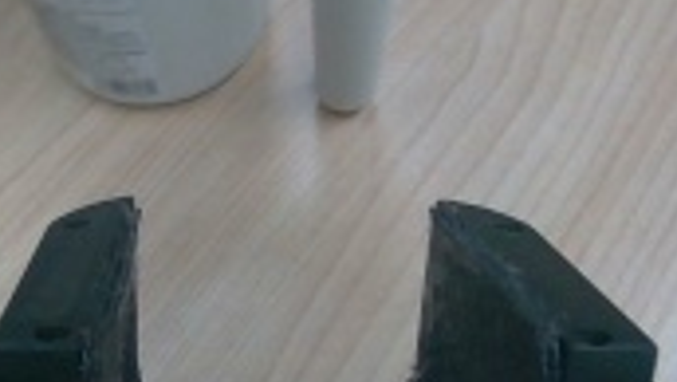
Q: Are the camera and the spot at pixel (92, 179) separated by more than 0.5 m?
A: No
B: Yes
A: A
Q: Camera distance of the spot at pixel (76, 277)?
A: 0.084 m
B: 0.042 m
A: A
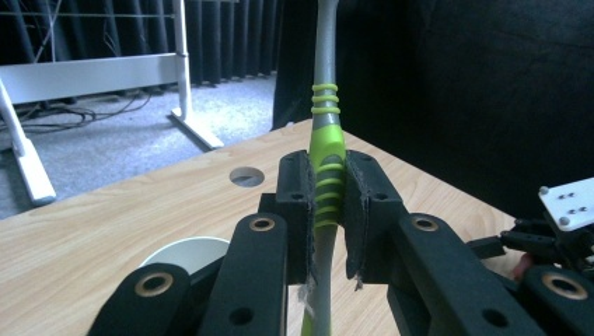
Q: Are the camera and the spot at pixel (133, 251) separated by more than 0.4 m?
A: Yes
B: No
A: B
Q: Camera distance of the spot at pixel (449, 79)?
A: 1.057 m
B: 5.811 m
C: 3.293 m
D: 1.866 m
A: A
